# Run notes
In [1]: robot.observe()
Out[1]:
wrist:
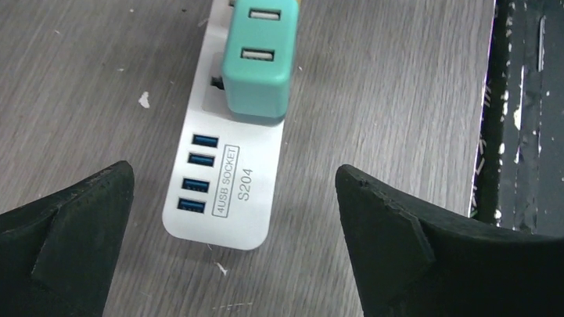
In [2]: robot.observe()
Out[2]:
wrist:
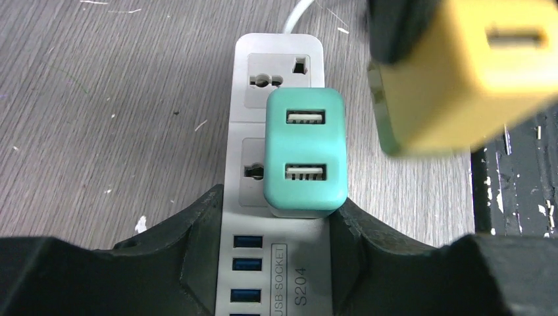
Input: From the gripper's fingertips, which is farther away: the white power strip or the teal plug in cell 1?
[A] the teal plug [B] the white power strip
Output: A
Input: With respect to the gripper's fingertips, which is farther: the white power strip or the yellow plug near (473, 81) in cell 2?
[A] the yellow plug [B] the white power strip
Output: A
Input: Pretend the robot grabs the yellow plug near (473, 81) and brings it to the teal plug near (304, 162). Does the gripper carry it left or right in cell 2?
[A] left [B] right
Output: A
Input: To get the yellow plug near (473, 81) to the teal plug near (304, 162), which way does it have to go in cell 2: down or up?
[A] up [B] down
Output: B
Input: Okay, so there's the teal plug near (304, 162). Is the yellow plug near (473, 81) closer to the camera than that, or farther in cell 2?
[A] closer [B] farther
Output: A
